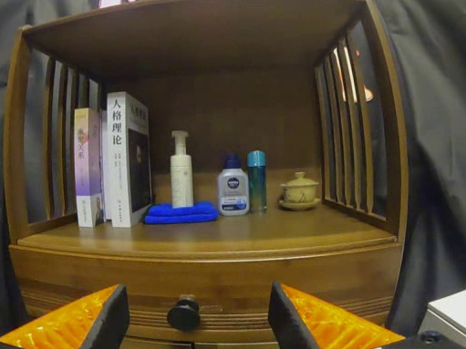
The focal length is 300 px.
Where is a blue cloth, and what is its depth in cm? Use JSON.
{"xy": [161, 214], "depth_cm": 52.2}
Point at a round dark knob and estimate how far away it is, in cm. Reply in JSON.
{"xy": [185, 312], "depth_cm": 31.2}
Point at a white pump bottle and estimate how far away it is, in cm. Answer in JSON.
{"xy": [181, 161], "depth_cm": 59.5}
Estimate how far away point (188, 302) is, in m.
0.33
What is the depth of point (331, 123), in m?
0.58
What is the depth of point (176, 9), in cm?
39.5
